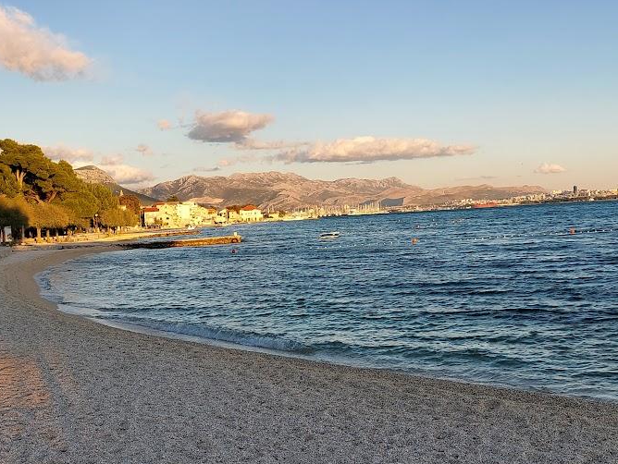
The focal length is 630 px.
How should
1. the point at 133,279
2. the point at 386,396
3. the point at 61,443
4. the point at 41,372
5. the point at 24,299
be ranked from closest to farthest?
1. the point at 61,443
2. the point at 386,396
3. the point at 41,372
4. the point at 24,299
5. the point at 133,279

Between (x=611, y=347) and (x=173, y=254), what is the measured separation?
67209 mm

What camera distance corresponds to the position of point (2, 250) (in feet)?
224

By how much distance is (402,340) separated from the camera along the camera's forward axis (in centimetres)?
1829

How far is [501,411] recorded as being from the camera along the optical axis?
33.6ft

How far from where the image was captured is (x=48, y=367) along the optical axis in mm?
14054

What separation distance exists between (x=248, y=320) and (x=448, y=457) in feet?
53.5

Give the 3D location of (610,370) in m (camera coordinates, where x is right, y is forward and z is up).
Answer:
(6.72, 13.79, -3.09)

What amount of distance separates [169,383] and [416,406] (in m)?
4.95

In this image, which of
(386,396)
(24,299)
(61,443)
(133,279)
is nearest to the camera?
(61,443)

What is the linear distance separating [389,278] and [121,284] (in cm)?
1679

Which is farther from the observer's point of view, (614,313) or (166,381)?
(614,313)

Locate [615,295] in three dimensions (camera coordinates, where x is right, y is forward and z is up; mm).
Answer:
(12723, 25580, -2639)

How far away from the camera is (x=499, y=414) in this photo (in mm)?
10056

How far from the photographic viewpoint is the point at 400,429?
9.29 m

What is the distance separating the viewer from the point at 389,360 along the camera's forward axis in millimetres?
15917

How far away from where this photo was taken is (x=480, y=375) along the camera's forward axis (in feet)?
45.4

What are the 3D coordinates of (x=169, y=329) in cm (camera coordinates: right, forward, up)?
(-476, 2189, -335)

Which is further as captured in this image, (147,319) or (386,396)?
(147,319)

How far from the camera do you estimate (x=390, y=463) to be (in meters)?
7.81

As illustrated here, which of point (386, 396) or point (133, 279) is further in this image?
point (133, 279)

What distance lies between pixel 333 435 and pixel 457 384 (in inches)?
172

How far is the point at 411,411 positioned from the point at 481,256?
137ft
